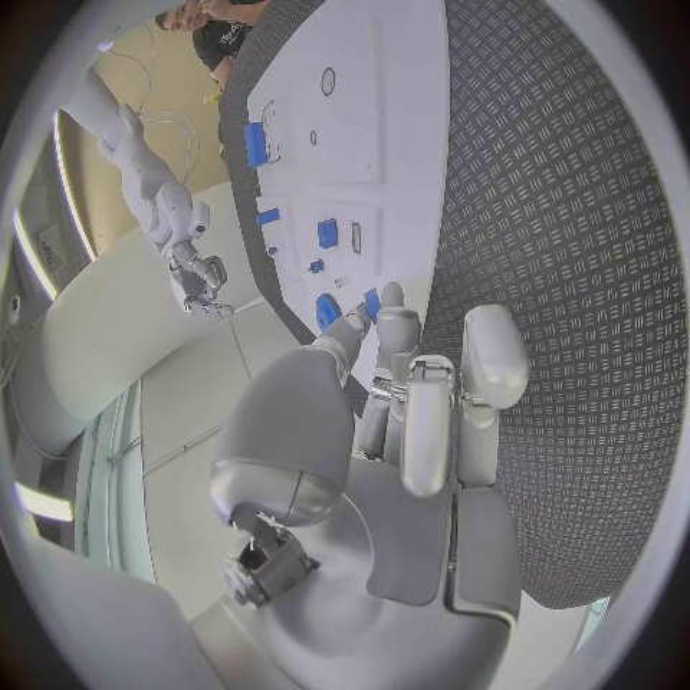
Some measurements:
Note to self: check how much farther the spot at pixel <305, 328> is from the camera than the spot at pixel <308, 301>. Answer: 8.2 cm
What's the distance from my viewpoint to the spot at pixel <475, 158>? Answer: 8.2 cm
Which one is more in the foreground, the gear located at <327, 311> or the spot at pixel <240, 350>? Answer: The gear located at <327, 311>
